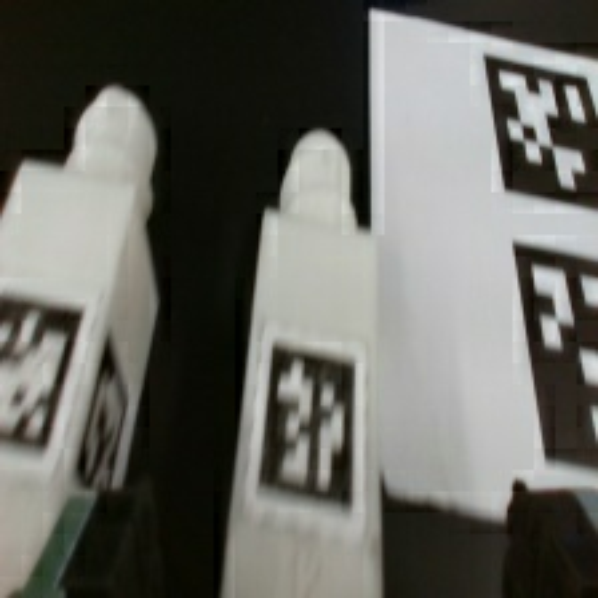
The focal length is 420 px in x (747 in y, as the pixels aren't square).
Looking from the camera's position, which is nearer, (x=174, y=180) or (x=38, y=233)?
(x=38, y=233)

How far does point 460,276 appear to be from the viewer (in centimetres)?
15.1

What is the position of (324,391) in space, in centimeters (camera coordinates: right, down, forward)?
(0.5, 1.2, 9.6)

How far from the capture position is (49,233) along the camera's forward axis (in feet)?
0.342

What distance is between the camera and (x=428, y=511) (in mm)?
121

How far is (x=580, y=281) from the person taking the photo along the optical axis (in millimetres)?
155

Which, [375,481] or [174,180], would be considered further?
[174,180]

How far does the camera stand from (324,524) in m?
0.085

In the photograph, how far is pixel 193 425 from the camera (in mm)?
123

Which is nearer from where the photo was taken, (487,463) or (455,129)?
(487,463)

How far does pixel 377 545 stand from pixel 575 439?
85 millimetres

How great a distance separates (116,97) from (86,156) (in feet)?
0.054

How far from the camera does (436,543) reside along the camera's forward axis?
0.387 feet

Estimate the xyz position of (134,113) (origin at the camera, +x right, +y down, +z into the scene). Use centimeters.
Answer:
(-5.2, -3.2, 13.2)

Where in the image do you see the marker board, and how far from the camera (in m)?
(508, 254), 0.157 m

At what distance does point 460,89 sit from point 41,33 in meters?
0.180

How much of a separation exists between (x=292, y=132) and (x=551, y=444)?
4.31 inches

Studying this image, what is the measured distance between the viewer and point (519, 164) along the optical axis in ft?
0.571
